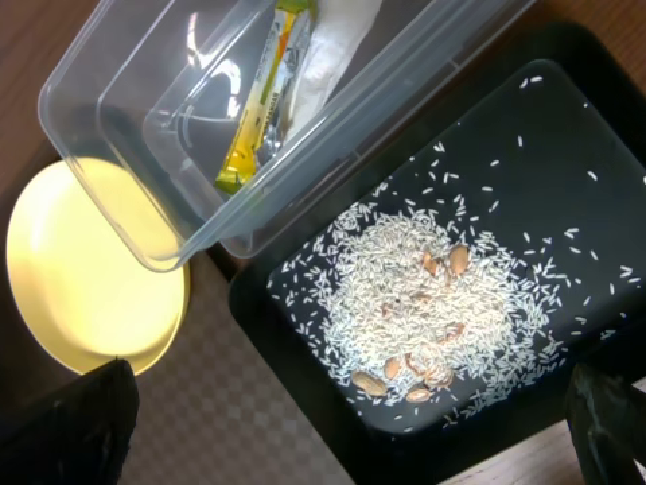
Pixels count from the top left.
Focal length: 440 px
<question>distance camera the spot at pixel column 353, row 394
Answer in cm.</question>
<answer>32.4 cm</answer>
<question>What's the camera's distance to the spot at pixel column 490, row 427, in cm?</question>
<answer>28.7 cm</answer>
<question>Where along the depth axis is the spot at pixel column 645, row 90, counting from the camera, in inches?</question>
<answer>9.2 in</answer>
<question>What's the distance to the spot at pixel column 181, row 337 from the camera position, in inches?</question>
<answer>14.5 in</answer>
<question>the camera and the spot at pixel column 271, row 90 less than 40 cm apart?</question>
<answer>yes</answer>
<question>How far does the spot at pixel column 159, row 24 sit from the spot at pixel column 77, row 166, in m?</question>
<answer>0.096 m</answer>
